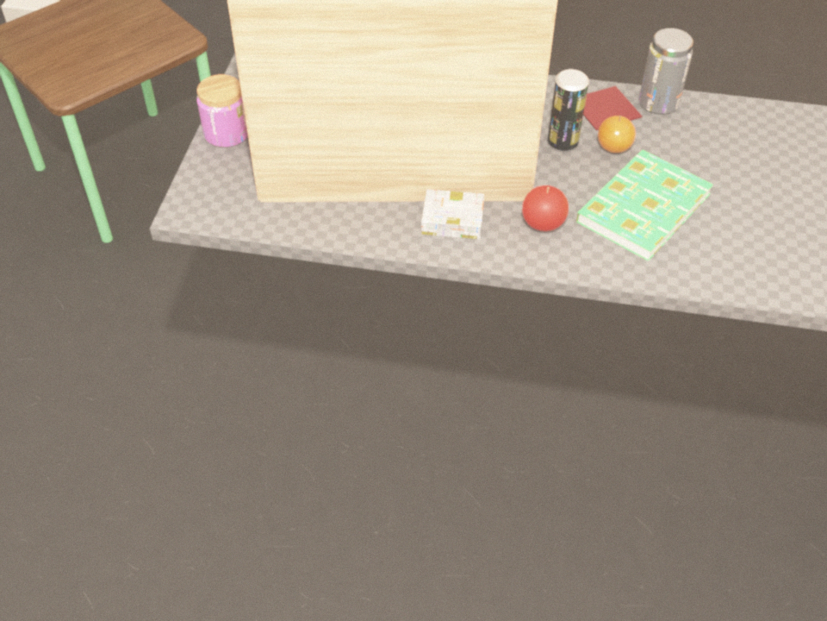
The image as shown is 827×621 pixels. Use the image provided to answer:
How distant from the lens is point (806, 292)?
1514 mm

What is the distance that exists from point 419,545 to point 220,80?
107.4 cm

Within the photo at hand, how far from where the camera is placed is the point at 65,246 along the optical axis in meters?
2.757

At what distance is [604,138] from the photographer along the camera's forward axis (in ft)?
5.526

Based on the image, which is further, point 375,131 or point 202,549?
point 202,549

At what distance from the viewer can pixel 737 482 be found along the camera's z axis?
229.4 centimetres

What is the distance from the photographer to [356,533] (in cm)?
220.8

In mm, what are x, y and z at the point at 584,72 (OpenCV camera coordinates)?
(548, -763, 3265)

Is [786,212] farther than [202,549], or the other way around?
[202,549]

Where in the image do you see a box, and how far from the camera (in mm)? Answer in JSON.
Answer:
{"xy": [452, 214], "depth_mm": 1577}

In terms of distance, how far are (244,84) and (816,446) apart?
1610 millimetres

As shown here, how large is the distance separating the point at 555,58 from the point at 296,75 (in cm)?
202.6

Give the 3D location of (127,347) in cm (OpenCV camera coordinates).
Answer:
(-71.3, 9.1, 253.5)

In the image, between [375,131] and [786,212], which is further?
[786,212]

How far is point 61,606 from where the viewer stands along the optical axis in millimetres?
2097

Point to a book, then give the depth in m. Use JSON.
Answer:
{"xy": [644, 204], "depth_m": 1.604}

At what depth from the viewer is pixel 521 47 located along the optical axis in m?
1.415

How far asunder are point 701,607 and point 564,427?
504 mm

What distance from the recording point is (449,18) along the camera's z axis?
1378mm
